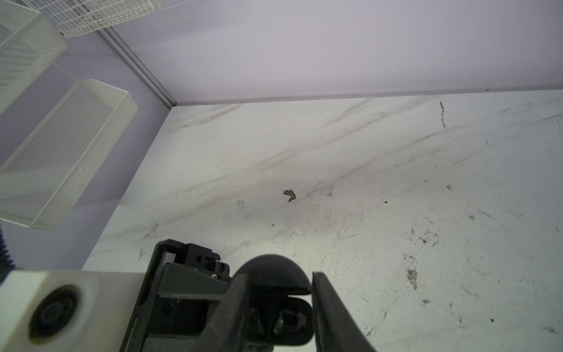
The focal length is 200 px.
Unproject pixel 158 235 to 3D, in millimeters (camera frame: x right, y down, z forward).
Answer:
(-304, 155, 501)

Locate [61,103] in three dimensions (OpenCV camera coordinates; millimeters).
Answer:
(-527, -151, 479)

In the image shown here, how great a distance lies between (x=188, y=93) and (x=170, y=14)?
0.847ft

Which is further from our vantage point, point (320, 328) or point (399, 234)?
point (399, 234)

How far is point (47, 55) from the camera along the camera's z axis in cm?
38.0

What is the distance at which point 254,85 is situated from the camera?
0.611 m

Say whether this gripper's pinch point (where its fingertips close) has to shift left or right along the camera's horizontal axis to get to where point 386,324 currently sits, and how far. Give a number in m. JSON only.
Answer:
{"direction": "right", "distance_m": 0.168}

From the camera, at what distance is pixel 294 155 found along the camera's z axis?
493mm

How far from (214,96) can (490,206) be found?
754 mm

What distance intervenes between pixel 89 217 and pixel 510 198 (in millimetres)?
956

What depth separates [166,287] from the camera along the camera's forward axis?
138mm

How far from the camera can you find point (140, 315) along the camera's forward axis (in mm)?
136

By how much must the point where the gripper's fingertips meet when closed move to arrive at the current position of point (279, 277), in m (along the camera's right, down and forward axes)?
(0.002, 0.002, 0.008)

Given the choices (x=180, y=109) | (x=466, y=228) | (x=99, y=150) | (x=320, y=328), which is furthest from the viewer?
(x=180, y=109)

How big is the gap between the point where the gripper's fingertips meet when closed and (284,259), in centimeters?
1.7

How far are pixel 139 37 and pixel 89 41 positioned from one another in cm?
12.3

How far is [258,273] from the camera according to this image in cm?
10.5

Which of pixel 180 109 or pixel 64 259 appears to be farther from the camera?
pixel 180 109

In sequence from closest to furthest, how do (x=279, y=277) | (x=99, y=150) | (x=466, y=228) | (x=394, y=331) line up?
(x=279, y=277)
(x=394, y=331)
(x=466, y=228)
(x=99, y=150)

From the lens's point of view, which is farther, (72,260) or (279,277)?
(72,260)

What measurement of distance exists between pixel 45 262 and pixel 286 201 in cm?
60.5

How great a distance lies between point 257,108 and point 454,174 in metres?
0.498

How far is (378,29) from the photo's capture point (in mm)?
404

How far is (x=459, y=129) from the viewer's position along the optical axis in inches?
16.03

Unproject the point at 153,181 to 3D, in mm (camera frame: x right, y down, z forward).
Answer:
(-376, 32, 595)

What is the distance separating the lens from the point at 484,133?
1.281 ft

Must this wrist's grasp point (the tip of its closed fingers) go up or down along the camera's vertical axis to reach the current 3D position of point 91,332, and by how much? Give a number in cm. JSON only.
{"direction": "down", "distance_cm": 3.8}
